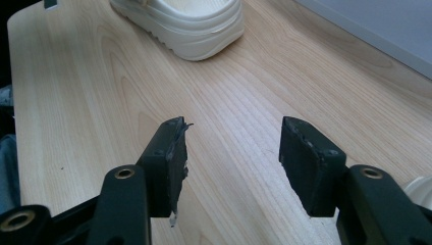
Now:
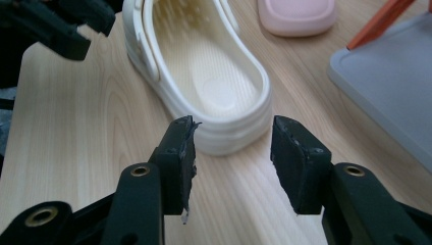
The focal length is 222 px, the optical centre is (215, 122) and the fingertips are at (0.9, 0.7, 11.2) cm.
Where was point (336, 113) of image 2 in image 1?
[296, 19]
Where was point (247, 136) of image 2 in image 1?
[226, 31]
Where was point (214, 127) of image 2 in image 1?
[193, 20]
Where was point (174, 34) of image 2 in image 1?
out of view
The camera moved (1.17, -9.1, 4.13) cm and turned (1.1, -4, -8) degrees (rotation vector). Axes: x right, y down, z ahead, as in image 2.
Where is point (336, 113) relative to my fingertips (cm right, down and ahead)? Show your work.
Match in image 1: (296, 19)
Lens distortion: small
Without the rotation = (296, 19) rotated by (-1.1, 4, 8) degrees = (327, 35)
Shift in y = 35 - 113 = -78 px
Pixels from centre = 35 - 122 = -87 px
Depth = (focal length * move down - pixels from centre * move ahead) / shift = (222 * (-9.1) - (-87) * 4.13) / (-78) = (-2020.2 - (-359.31)) / (-78) = -1660.89 / (-78) = 21.3 cm
Right of the camera = (x - centre x) * depth / focal length = (336 - 215) * 21.3 / 222 = 11.6 cm
Down from the camera = (y - centre y) * depth / focal length = (113 - 122) * 21.3 / 222 = -0.9 cm
From the fingertips = (right, down, depth) - fingertips = (11.6, -0.9, 21.3) - (0.9, 0.7, 11.2) = (10.7, -1.6, 10.1) cm
Between the fingers? no
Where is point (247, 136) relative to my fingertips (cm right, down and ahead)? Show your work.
Match in image 1: (226, 31)
Lens distortion: small
Without the rotation = (226, 31) rotated by (-1.1, 4, 8) degrees = (254, 39)
Shift in y = 39 - 136 = -97 px
Pixels from centre = 39 - 122 = -83 px
Depth = (focal length * move down - pixels from centre * move ahead) / shift = (222 * (-9.1) - (-83) * 4.13) / (-97) = (-2020.2 - (-342.79)) / (-97) = -1677.41 / (-97) = 17.3 cm
Right of the camera = (x - centre x) * depth / focal length = (247 - 215) * 17.3 / 222 = 2.5 cm
Down from the camera = (y - centre y) * depth / focal length = (136 - 122) * 17.3 / 222 = 1.1 cm
From the fingertips = (right, down, depth) - fingertips = (2.5, 1.1, 17.3) - (0.9, 0.7, 11.2) = (1.6, 0.4, 6.1) cm
Between the fingers? no
